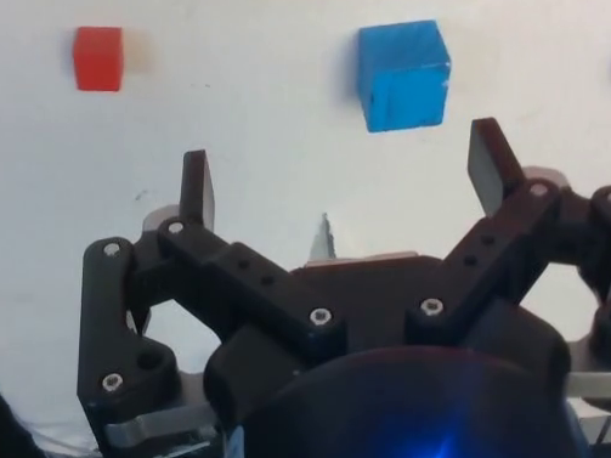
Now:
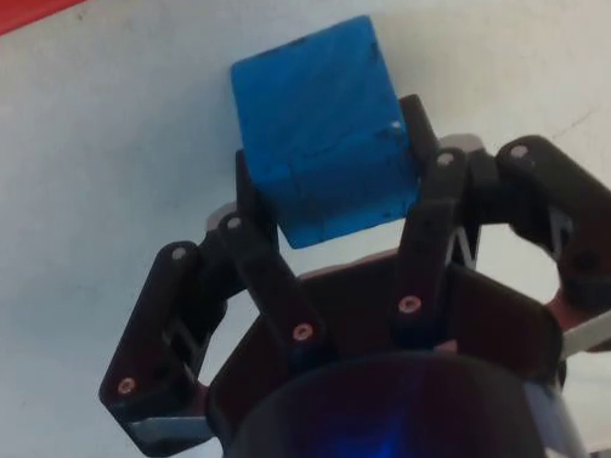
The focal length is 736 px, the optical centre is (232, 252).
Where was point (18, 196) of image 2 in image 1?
[228, 79]
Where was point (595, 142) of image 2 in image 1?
[536, 132]
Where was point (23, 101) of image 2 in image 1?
[266, 19]
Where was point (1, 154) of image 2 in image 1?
[236, 49]
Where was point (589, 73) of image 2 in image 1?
[542, 85]
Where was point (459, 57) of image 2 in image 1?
[483, 57]
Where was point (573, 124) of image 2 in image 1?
[528, 117]
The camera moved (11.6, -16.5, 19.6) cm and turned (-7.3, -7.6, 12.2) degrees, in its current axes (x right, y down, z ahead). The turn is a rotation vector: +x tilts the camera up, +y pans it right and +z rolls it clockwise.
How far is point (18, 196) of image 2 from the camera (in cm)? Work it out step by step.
Match in image 1: (228, 79)
Lens distortion: small
Corrected for the turn = (228, 79) rotated by (7.3, 7.6, -12.2) degrees = (279, -30)
Disparity in x = 279 - 18 = 261 px
Pixels from centre = 279 - 232 = 47 px
Depth = (focal length × move right - pixels from centre × move ahead) / disparity = (736 × 11.6 - 47 × 19.6) / 261 = (8537.6 - 921.2) / 261 = 7616.4 / 261 = 29.2 cm
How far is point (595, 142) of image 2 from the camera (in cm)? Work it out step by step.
Match in image 1: (536, 132)
Lens distortion: small
Corrected for the turn = (536, 132) rotated by (7.3, 7.6, -12.2) degrees = (624, -58)
Disparity in y = -58 - 142 = -200 px
Pixels from centre = -58 - 252 = -310 px
Depth = (focal length × move down - pixels from centre × move ahead) / disparity = (736 × (-16.5) - (-310) × 19.6) / (-200) = (-12144 - (-6076)) / (-200) = -6068 / (-200) = 30.3 cm
